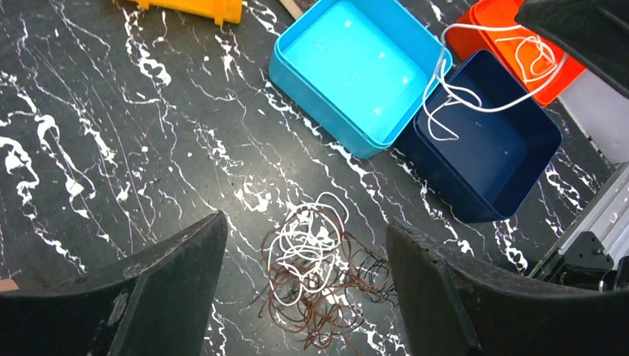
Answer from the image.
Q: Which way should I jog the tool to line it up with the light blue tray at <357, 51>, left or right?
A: Right.
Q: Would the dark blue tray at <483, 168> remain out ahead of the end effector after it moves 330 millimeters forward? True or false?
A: False.
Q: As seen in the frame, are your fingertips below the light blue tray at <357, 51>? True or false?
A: True.
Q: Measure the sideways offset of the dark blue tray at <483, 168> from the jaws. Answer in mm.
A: Right 266 millimeters.
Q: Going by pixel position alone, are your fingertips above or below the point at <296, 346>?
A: Above.
